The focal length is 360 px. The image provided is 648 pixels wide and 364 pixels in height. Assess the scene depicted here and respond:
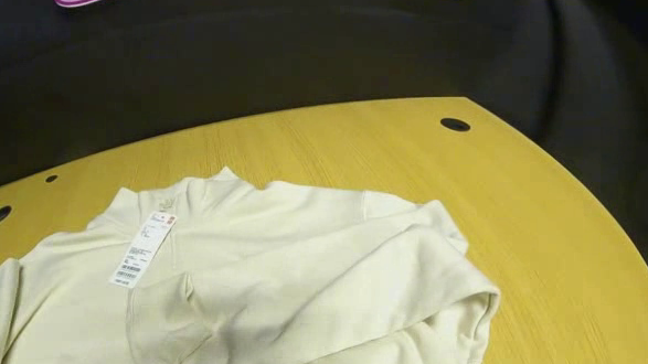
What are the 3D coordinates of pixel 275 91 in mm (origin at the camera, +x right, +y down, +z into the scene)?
(-72, -185, 616)

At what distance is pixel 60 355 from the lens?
22.1cm

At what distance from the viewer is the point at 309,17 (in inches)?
20.59

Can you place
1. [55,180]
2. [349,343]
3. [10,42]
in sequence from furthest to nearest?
[55,180], [10,42], [349,343]

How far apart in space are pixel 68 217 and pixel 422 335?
49.4 centimetres

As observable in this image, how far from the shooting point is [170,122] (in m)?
0.59

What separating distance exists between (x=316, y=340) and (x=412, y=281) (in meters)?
0.09

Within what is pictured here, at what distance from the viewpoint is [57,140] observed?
20.03 inches

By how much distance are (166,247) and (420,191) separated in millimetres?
320

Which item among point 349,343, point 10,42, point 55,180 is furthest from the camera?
point 55,180

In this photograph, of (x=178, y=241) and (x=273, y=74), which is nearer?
(x=178, y=241)

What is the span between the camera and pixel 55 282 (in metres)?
0.30

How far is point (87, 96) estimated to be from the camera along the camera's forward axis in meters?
0.47

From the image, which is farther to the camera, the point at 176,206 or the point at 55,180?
the point at 55,180

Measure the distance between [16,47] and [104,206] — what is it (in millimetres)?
328

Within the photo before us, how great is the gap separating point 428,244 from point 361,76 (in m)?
0.46

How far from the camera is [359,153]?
52.9cm

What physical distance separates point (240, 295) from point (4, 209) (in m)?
0.53

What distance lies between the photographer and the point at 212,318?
268 millimetres

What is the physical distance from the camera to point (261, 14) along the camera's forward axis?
493 mm

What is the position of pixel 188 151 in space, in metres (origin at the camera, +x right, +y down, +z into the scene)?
(-0.219, -0.062, 0.560)

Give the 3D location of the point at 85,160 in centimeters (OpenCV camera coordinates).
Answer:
(-44.0, -7.0, 56.7)

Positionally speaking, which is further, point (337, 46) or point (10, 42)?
point (337, 46)
